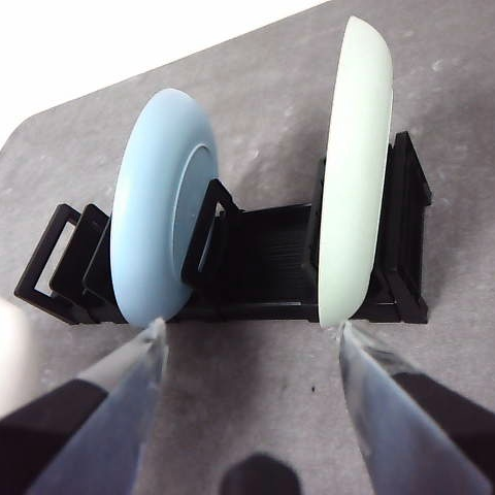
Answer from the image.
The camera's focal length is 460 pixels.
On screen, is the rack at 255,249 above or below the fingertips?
above

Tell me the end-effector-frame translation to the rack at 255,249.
right 2 millimeters, then down 96 millimeters, then forward 311 millimeters

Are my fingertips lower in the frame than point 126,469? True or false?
false

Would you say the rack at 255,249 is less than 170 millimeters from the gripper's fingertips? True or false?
false

